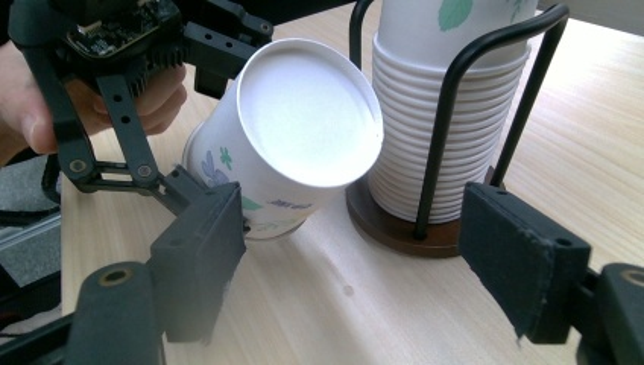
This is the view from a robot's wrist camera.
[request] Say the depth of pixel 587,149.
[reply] 25.4 cm or so.
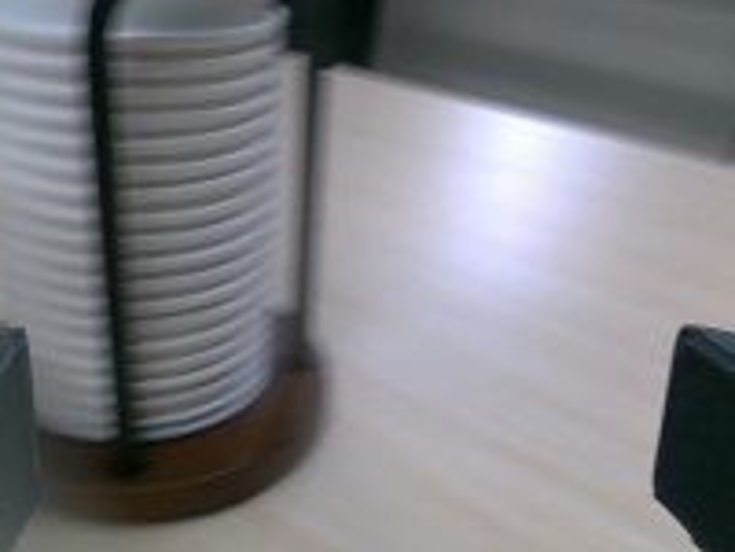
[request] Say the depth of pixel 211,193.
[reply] 17.6 cm or so.
